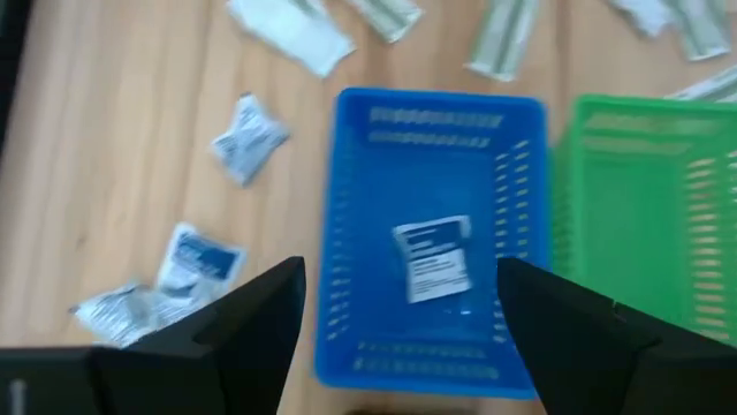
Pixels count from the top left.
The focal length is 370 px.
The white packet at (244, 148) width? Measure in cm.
Looks like 4.4 cm.
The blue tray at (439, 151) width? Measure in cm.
Looks like 11.2 cm.
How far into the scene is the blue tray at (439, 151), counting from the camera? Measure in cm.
That's 24.8 cm.
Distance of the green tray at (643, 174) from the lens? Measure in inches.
Its depth is about 9.8 in.
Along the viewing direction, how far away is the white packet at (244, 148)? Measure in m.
It's about 0.248 m away.
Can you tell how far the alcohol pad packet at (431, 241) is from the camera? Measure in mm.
Estimated at 239 mm.
